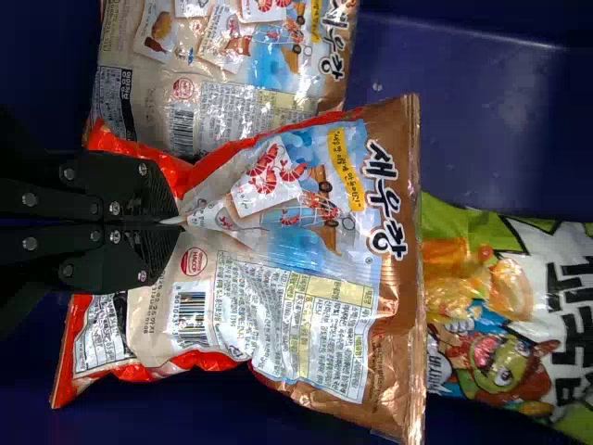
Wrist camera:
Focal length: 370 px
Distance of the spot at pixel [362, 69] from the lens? The depth is 25.6 centimeters.
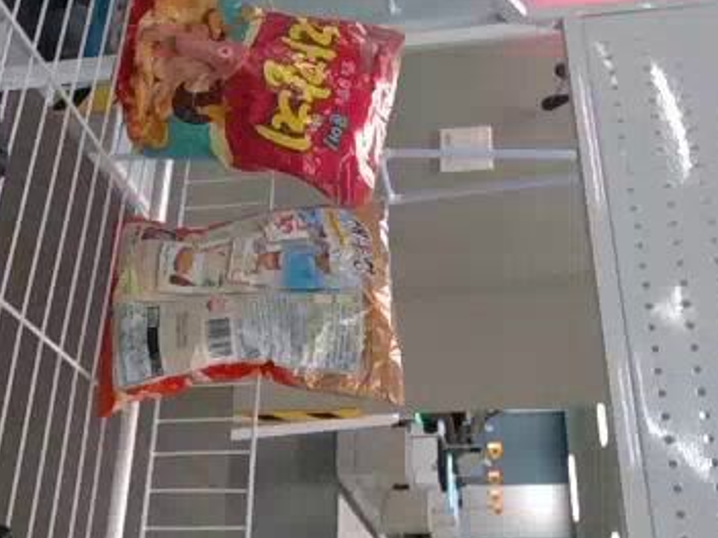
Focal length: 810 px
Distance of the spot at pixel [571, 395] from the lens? The depth is 219.7 centimeters.
